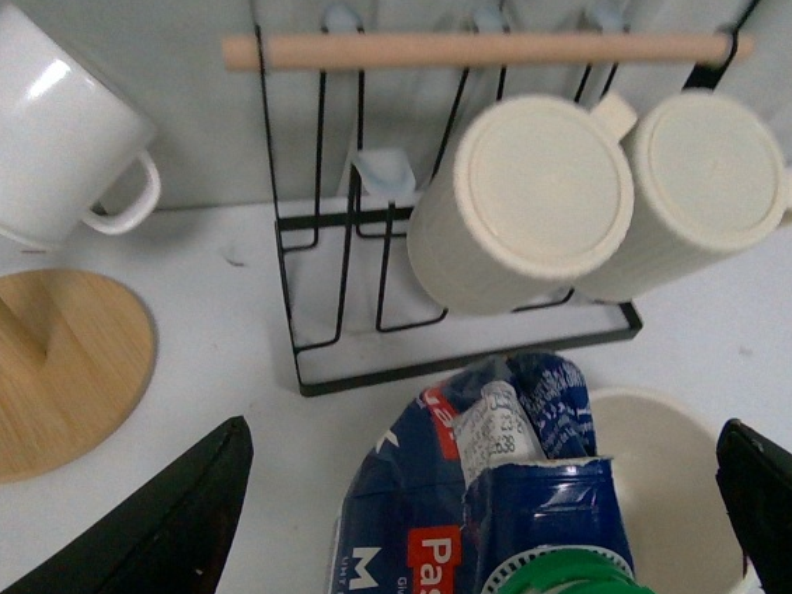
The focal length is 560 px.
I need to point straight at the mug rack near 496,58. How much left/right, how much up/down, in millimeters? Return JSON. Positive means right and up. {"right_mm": 23, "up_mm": 42}
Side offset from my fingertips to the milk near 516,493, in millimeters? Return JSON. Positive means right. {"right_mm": 7}
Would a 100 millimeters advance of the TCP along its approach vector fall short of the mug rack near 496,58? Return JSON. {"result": true}
